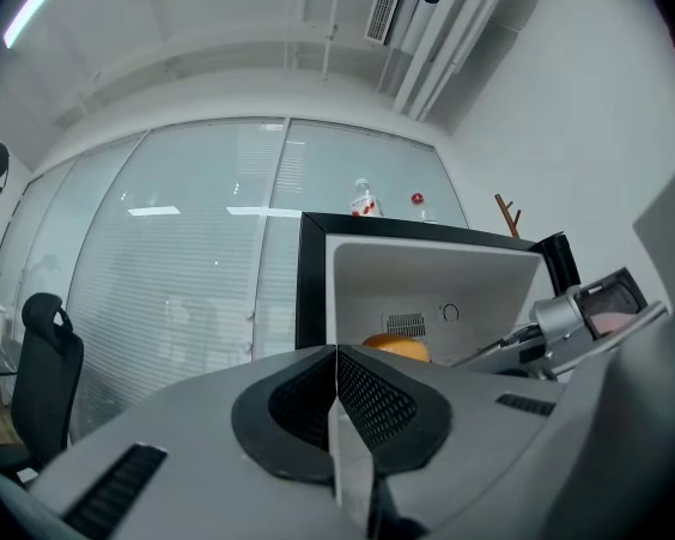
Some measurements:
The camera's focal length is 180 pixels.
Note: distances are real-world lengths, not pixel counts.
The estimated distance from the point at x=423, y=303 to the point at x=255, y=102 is 1614 mm.
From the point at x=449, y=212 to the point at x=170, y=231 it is 1406 mm.
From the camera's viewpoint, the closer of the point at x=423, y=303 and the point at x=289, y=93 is the point at x=423, y=303.
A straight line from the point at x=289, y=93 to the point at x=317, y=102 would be 268 mm long.
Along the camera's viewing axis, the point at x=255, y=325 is 572 mm out.
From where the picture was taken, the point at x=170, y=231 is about 601 mm away.
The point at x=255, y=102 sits 936 mm from the camera.
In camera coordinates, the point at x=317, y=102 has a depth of 1030 mm.
